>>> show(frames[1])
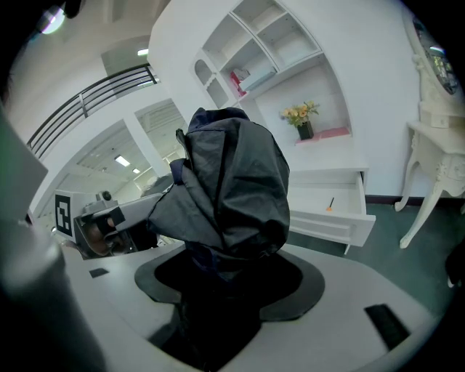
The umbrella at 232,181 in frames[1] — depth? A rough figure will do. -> 7 centimeters
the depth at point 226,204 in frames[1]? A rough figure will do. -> 7 centimeters
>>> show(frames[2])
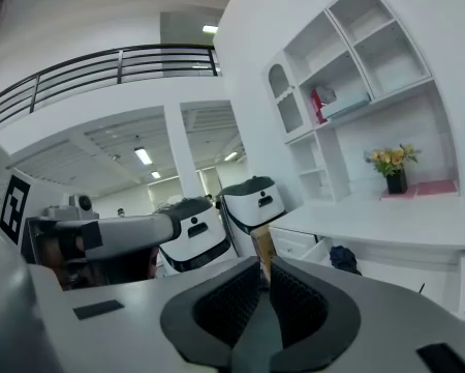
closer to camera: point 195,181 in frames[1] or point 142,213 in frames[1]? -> point 195,181 in frames[1]
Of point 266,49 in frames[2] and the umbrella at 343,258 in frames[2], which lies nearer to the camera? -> the umbrella at 343,258 in frames[2]
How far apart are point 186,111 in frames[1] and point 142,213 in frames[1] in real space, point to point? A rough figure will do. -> 213 centimeters
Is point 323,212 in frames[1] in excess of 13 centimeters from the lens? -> yes
